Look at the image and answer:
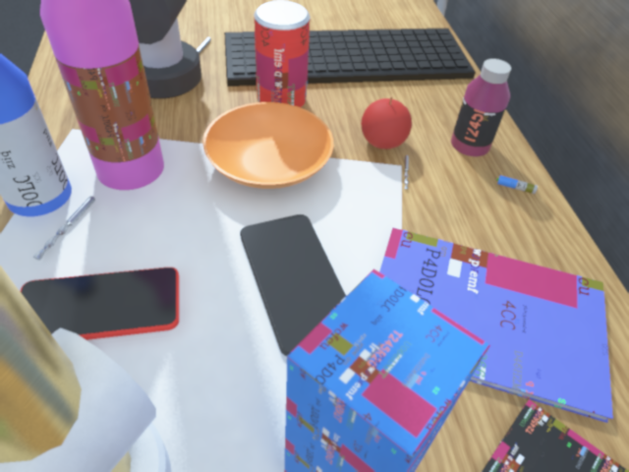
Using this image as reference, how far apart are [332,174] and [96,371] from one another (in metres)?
0.386

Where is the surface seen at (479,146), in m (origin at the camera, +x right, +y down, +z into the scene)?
(0.201, -0.110, 0.636)

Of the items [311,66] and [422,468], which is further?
[311,66]

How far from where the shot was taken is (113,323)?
458mm

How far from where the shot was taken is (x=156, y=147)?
1.883 feet

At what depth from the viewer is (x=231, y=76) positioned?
0.715 metres

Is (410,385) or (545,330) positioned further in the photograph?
(545,330)

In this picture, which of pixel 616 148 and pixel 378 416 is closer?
pixel 378 416

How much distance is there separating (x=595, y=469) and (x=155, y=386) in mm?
348

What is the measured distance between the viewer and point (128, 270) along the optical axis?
497mm

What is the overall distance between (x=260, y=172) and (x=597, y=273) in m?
0.375

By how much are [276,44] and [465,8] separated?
54.0 centimetres

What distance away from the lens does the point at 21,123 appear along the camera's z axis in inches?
18.66

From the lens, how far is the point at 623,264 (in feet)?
2.077

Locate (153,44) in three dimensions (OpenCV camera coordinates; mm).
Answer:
(-202, -240, 657)

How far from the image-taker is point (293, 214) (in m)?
0.567

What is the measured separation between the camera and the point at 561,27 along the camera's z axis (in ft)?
2.333
